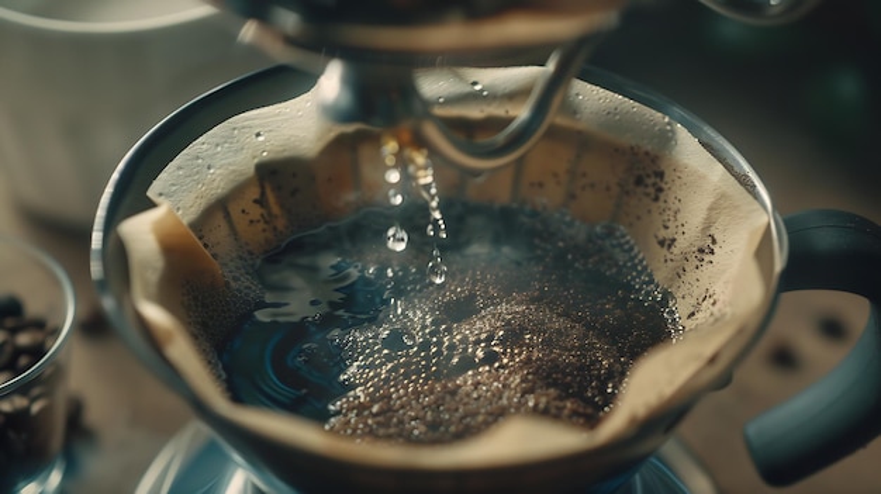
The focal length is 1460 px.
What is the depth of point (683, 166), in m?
0.25
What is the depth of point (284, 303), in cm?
25.2
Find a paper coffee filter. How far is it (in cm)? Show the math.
Pixel: (345, 176)
Edges: (120, 232), (773, 249)
Size in the image = sqrt((773 - 120)**2 + (249 - 232)**2) = 653 px
Physical size ~ 11.2 cm
Distance from the camera = focal length * physical size / size in the image = 1460 * 11.2 / 653 = 25.0 cm
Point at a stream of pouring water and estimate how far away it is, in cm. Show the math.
Pixel: (427, 187)
Edges: (394, 135), (436, 283)
Size in the image = sqrt((436 - 394)**2 + (283 - 135)**2) = 154 px
Physical size ~ 2.8 cm
Distance from the camera = focal length * physical size / size in the image = 1460 * 2.8 / 154 = 26.5 cm
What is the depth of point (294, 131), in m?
0.26
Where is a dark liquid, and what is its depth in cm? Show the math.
Pixel: (449, 332)
Edges: (221, 353), (673, 303)
Size in the image = sqrt((673 - 221)**2 + (353 - 303)**2) = 455 px
Physical size ~ 7.8 cm
Distance from the camera = focal length * physical size / size in the image = 1460 * 7.8 / 455 = 25.0 cm
